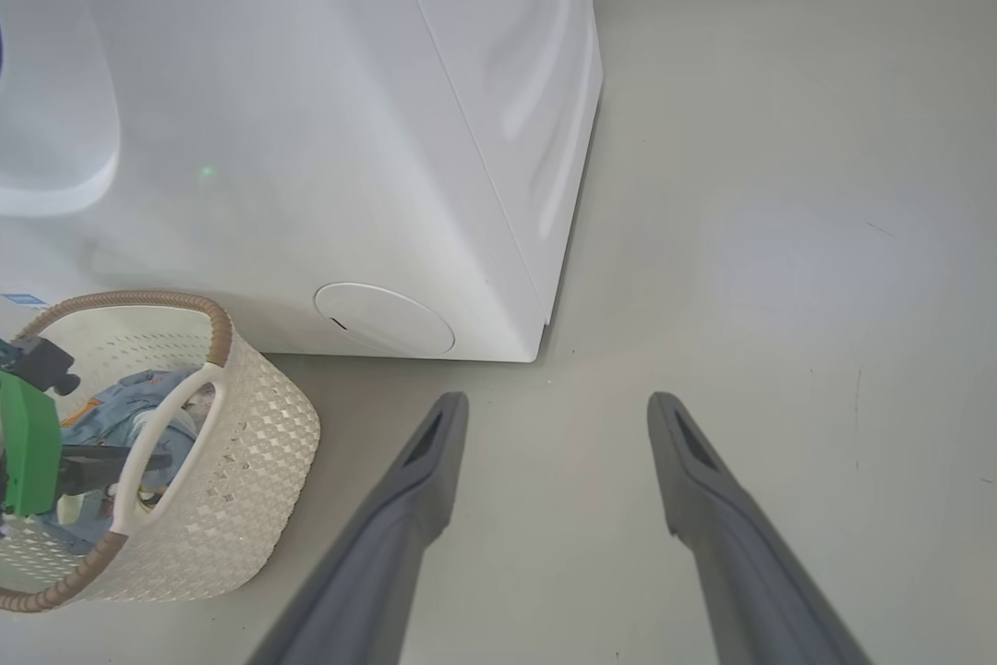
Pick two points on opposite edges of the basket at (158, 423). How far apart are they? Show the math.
Actual span ≈ 20.0 cm
Endpoints: (108, 599), (196, 296)
Span in the image = √((196 - 108)² + (599 - 296)²) = 316 px
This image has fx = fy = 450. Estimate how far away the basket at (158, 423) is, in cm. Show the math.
Distance = focal length × actual span / span in the image = 450 × 20.0 / 316 = 28.5 cm
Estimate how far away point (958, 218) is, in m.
0.36
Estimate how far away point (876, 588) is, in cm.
24.2
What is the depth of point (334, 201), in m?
0.24
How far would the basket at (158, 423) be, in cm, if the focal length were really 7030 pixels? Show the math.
Distance = focal length × actual span / span in the image = 7030 × 20.0 / 316 = 444.9 cm
